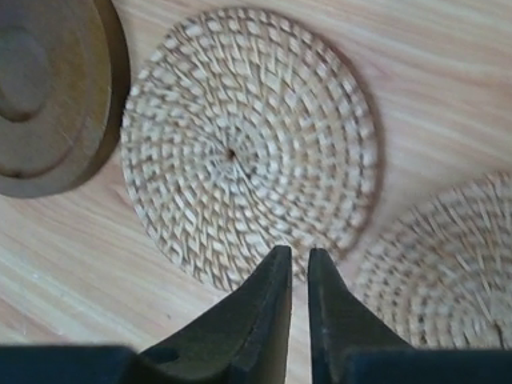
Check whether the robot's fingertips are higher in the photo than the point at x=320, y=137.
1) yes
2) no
2

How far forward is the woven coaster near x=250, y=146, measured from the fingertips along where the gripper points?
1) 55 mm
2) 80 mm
1

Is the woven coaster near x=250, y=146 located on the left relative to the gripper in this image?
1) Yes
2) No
1

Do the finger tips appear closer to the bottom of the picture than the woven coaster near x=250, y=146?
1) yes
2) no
1

